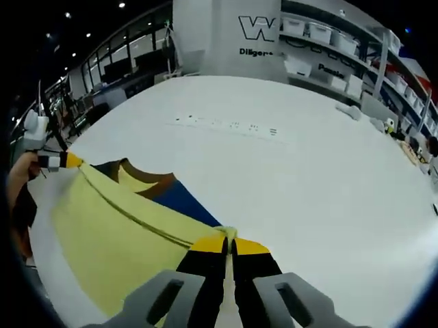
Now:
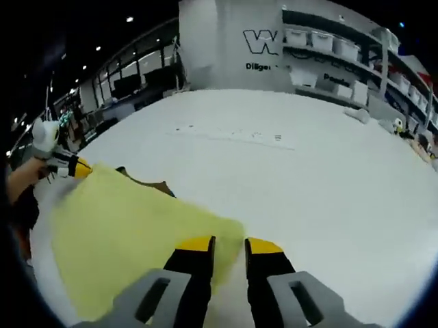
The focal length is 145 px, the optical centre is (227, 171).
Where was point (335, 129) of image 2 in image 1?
[326, 124]
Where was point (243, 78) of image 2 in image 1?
[237, 64]
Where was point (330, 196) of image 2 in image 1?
[319, 190]
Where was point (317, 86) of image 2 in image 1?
[311, 75]
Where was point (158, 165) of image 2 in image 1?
[159, 157]
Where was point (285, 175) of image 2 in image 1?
[279, 170]
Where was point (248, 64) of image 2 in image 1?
[241, 49]
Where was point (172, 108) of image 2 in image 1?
[166, 95]
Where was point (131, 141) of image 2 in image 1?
[127, 131]
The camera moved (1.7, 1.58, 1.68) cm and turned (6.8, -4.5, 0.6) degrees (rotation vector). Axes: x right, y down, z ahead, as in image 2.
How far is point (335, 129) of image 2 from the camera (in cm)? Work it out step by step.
Match in image 1: (326, 124)
Lens distortion: too large to triangulate
Depth by eye ~ 30.4 cm
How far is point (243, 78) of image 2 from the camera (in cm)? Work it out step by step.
Match in image 1: (237, 64)
Lens distortion: too large to triangulate
Depth by eye ~ 204.5 cm
